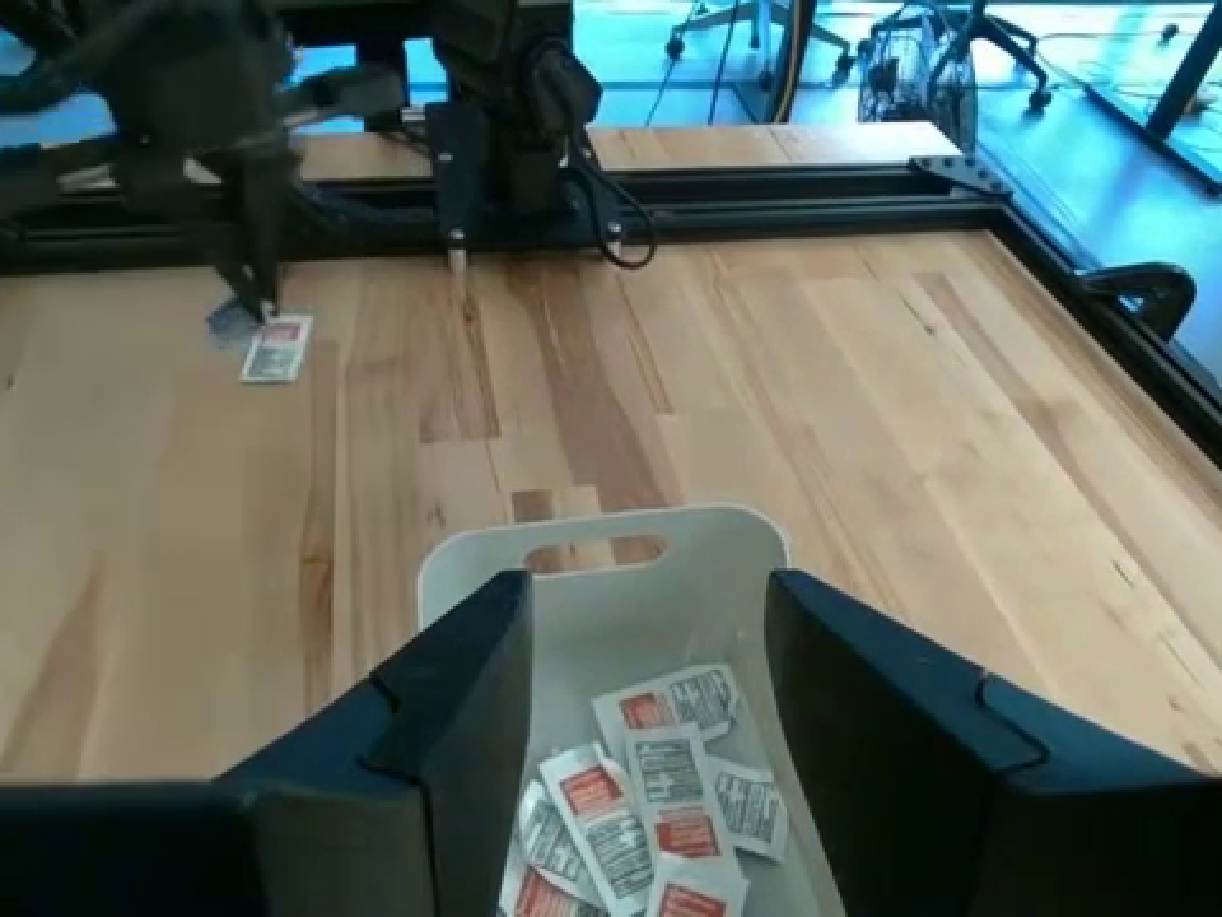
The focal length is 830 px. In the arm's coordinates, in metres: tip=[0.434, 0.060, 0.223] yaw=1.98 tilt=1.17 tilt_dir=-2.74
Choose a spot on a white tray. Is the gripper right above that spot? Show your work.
White tray: at (645, 620)
Going straight down, the gripper lands: below the image
Offset right in the image ≈ 0.018 m
Offset up in the image ≈ 0.142 m
Image right, in the arm's axes = (cos(yaw), sin(yaw)) = (cos(1.98), sin(1.98)) = (-0.398, 0.917)
Image up, in the arm's axes = (-sin(yaw), cos(yaw)) = (-0.917, -0.398)
Move = offset right × image right + offset up × image up = 0.018 × (-0.398, 0.917) + 0.142 × (-0.917, -0.398) = (-0.137, -0.040) m
Goal = tip + move = (0.434, 0.060) + (-0.137, -0.040) = (0.297, 0.020) m
Distance to move = √((-0.137)² + (-0.040)²) = 0.143 m
Lined up (within 0.02 m)? 0.143 ≥ 0.02, so no
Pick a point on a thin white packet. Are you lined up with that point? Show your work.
Thin white packet: at (586, 785)
Going straight down, the gripper lands: below the image
Offset right in the image ≈ -0.007 m
Offset up in the image ≈ 0.074 m
Image right, in the arm's axes = (cos(yaw), sin(yaw)) = (cos(1.98), sin(1.98)) = (-0.398, 0.917)
Image up, in the arm's axes = (-sin(yaw), cos(yaw)) = (-0.917, -0.398)
Move = offset right × image right + offset up × image up = -0.007 × (-0.398, 0.917) + 0.074 × (-0.917, -0.398) = (-0.065, -0.036) m
Goal = tip + move = (0.434, 0.060) + (-0.065, -0.036) = (0.369, 0.024) m
Distance to move = √((-0.065)² + (-0.036)²) = 0.074 m
Lined up (within 0.02 m)? 0.074 ≥ 0.02, so no
